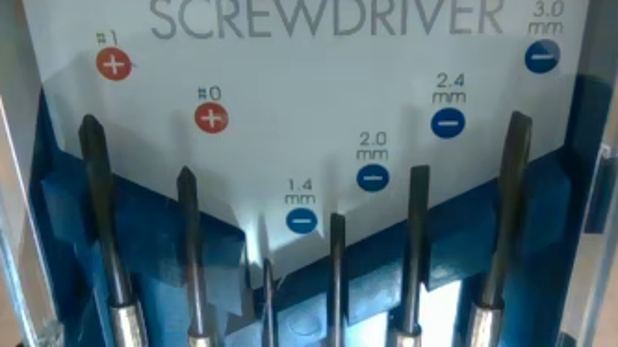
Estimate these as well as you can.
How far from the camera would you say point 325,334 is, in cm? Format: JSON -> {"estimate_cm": 8.7}
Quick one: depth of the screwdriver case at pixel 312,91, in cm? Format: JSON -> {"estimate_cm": 7.3}
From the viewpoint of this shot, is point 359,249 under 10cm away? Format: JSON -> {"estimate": true}
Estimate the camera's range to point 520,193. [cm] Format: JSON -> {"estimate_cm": 7.7}
